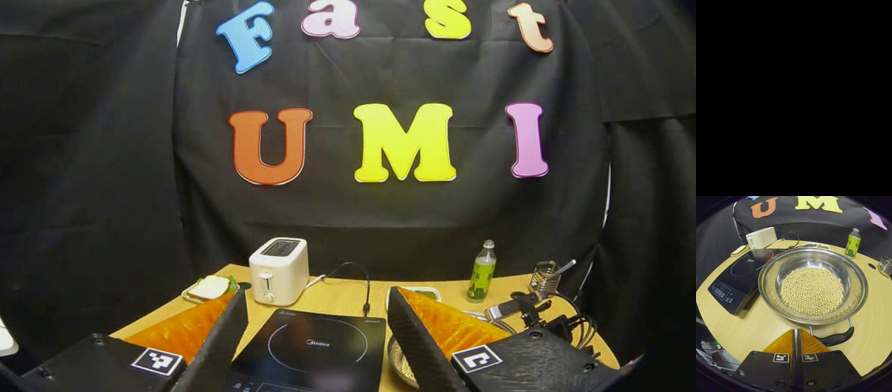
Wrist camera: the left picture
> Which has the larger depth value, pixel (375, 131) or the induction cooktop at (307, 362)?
Pixel (375, 131), it's more distant.
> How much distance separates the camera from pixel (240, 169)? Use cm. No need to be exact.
96 cm.
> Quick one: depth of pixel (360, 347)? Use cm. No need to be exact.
47 cm, roughly.
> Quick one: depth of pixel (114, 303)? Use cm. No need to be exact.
Depth: 66 cm.
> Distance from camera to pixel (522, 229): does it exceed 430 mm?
Yes
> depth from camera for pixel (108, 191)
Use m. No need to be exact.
Around 0.68 m.
